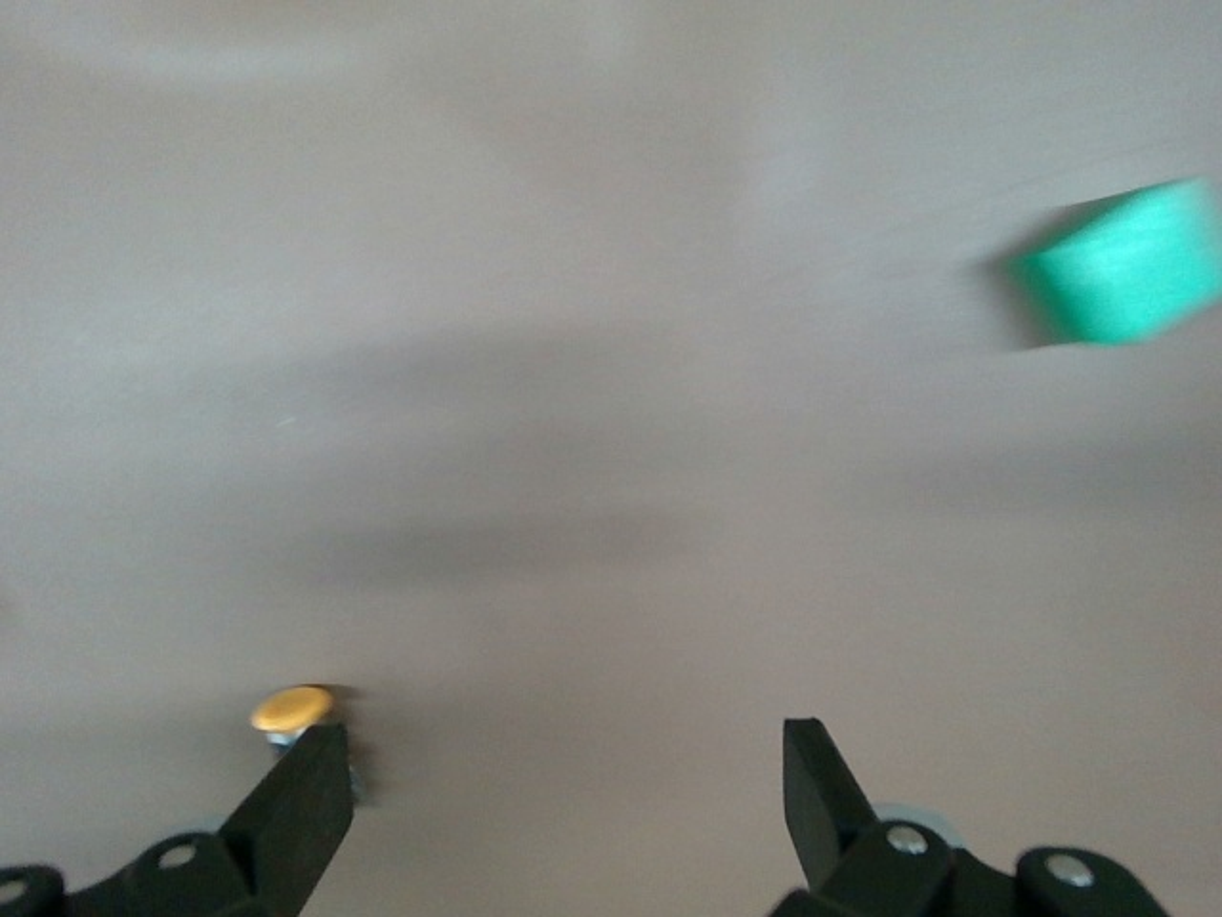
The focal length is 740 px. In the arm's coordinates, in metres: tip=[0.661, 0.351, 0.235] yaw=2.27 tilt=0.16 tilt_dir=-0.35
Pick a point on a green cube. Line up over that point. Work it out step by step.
Green cube: at (1121, 276)
Spot straight below the gripper: (651, 488)
Gap right in the picture ~ 0.195 m
Gap up in the picture ~ 0.105 m
Picture right, in the arm's axes = (cos(yaw), sin(yaw)) = (cos(2.27), sin(2.27)) = (-0.644, 0.765)
Picture up, in the arm's axes = (-sin(yaw), cos(yaw)) = (-0.765, -0.644)
Move = gap right * picture right + gap up * picture up = 0.195 * (-0.644, 0.765) + 0.105 * (-0.765, -0.644) = (-0.206, 0.082) m
New position = tip + move = (0.661, 0.351) + (-0.206, 0.082) = (0.455, 0.433) m
Length of the move = sqrt((-0.206)**2 + 0.082**2) = 0.222 m
Already lined up (within 0.02 m)? 0.222 >= 0.02, so no
